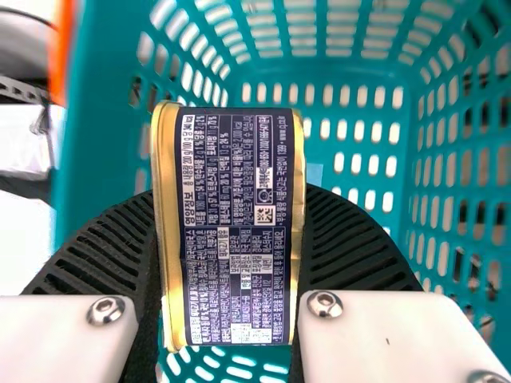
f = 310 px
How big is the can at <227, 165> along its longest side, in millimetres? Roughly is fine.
Roughly 83 mm.
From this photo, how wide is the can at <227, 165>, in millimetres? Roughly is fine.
Roughly 48 mm.
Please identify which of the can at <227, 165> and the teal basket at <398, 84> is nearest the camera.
The can.
